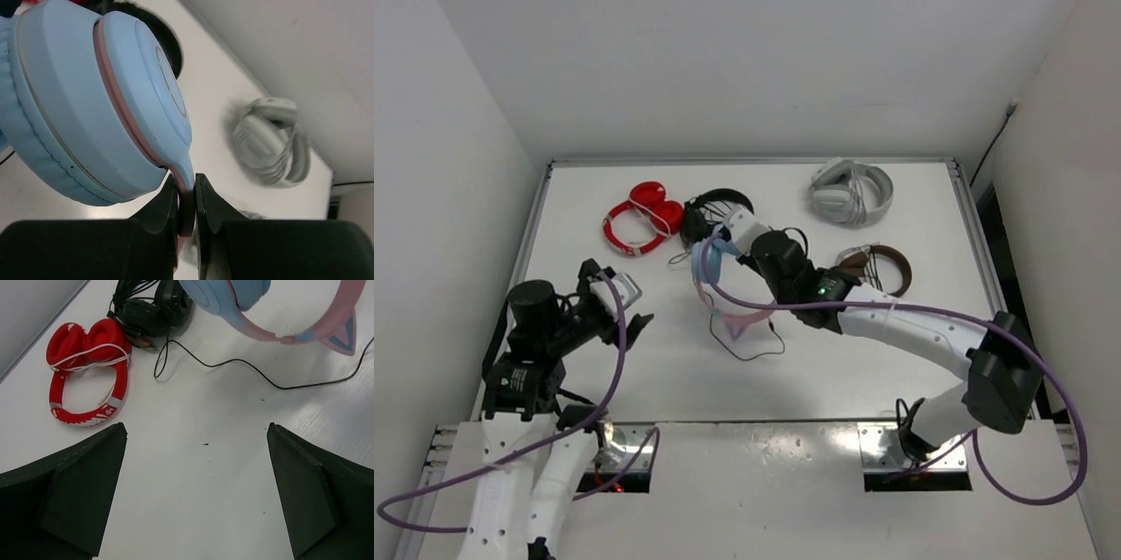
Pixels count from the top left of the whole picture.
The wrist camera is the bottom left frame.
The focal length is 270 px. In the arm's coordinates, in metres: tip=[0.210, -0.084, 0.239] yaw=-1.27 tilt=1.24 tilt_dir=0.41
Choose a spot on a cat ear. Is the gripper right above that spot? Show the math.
Cat ear: at (341, 340)
Where the gripper would land: (260, 468)
Gap right in the picture: about 0.114 m
Gap up in the picture: about 0.126 m
Picture right, in the arm's axes = (cos(yaw), sin(yaw)) = (cos(-1.27), sin(-1.27)) = (0.296, -0.955)
Picture up, in the arm's axes = (-sin(yaw), cos(yaw)) = (0.955, 0.296)
Move = gap right * picture right + gap up * picture up = 0.114 * (0.296, -0.955) + 0.126 * (0.955, 0.296) = (0.154, -0.072) m
New position = tip + move = (0.210, -0.084) + (0.154, -0.072) = (0.364, -0.156) m
Length of the move = sqrt(0.154^2 + (-0.072)^2) = 0.170 m
Lined up (within 0.02 m)? 0.170 >= 0.02, so no
